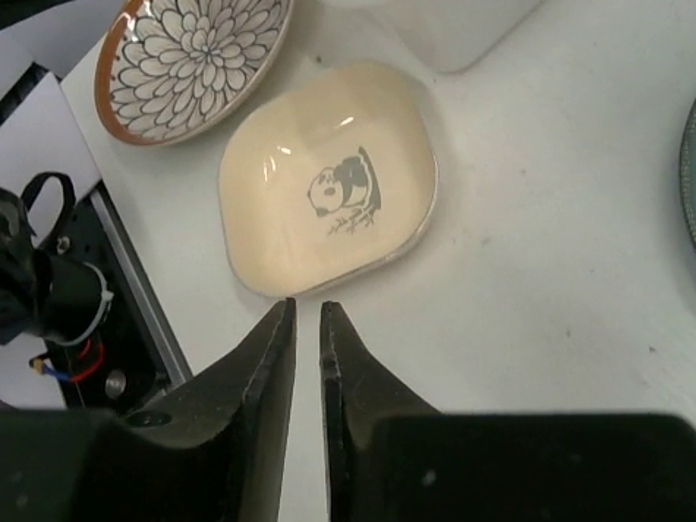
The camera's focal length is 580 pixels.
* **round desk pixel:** Not in frame
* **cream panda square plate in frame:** Yes
